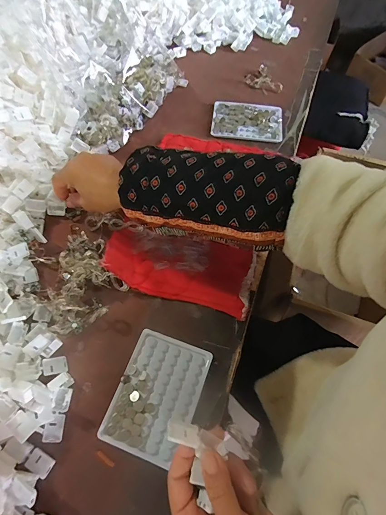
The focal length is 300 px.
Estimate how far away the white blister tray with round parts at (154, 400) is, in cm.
35.8
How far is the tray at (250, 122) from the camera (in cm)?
57.3
